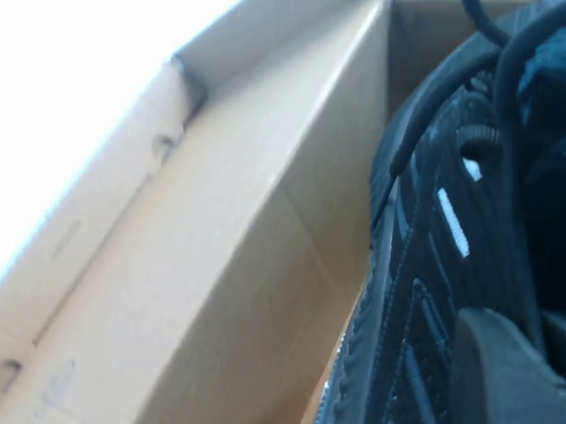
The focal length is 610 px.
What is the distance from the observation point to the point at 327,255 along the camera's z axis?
12.95 inches

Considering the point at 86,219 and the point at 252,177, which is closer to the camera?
the point at 252,177

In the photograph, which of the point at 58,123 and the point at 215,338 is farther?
the point at 58,123

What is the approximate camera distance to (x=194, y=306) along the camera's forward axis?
25.3 cm

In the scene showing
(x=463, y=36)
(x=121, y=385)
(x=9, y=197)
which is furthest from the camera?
(x=9, y=197)

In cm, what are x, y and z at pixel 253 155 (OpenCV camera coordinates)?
(-1.5, -2.9, 31.6)

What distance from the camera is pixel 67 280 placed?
0.42m

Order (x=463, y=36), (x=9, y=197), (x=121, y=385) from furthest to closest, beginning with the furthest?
(x=9, y=197) → (x=463, y=36) → (x=121, y=385)

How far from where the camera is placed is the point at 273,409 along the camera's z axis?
310 millimetres

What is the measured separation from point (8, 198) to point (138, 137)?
4.07 inches

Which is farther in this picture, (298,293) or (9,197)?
(9,197)

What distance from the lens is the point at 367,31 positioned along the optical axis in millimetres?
322

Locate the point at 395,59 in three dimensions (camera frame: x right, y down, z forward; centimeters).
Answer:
(6.4, -8.7, 35.3)

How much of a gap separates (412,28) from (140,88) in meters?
0.22

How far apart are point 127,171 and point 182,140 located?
4.7 cm

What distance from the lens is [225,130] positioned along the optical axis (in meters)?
0.38

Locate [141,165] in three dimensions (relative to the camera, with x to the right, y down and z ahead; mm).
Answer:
(-107, -35, 462)

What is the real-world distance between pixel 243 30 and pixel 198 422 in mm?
254

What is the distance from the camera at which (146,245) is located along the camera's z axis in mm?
355

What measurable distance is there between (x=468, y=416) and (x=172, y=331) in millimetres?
197

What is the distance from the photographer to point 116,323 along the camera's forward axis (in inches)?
12.23

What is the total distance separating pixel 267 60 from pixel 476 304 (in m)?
0.32

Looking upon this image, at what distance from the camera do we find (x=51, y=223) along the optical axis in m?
0.42
